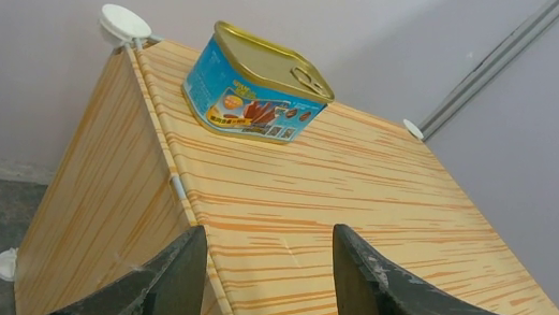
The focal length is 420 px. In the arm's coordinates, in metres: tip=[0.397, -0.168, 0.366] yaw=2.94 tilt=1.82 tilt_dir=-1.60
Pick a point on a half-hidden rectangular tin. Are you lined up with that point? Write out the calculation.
Half-hidden rectangular tin: pixel (250, 88)
Spot straight below the gripper: (199, 310)
Gap right in the image ~ -0.013 m (measured parallel to the ground, though from here the point appears right of the landing spot)
Gap up in the image ~ 0.127 m
Image right, in the arm's axes = (cos(yaw), sin(yaw)) = (cos(2.94), sin(2.94)) = (-0.980, 0.200)
Image up, in the arm's axes = (-sin(yaw), cos(yaw)) = (-0.200, -0.980)
Move = gap right * image right + gap up * image up = -0.013 * (-0.980, 0.200) + 0.127 * (-0.200, -0.980) = (-0.013, -0.127) m
Target = tip + move = (0.397, -0.168) + (-0.013, -0.127) = (0.384, -0.295) m
Distance to move = sqrt((-0.013)**2 + (-0.127)**2) = 0.128 m
Lined up (within 0.02 m)? 0.128 >= 0.02, so no
